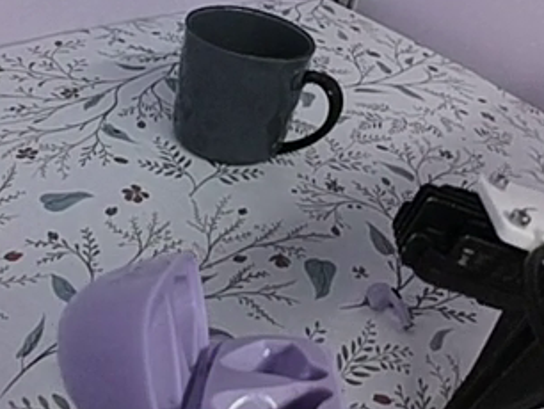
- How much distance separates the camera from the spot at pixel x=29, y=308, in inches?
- 11.1 in
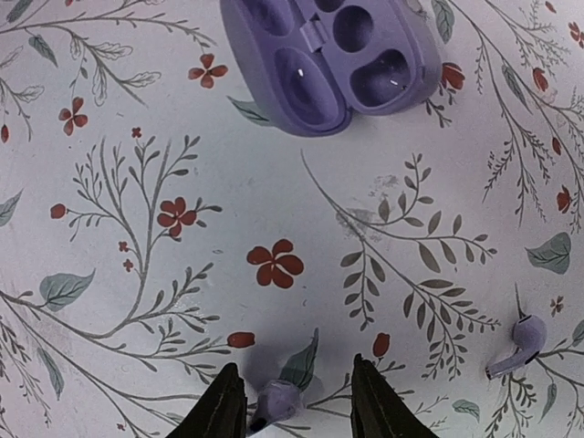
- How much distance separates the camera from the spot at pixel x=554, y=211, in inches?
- 4.1 in
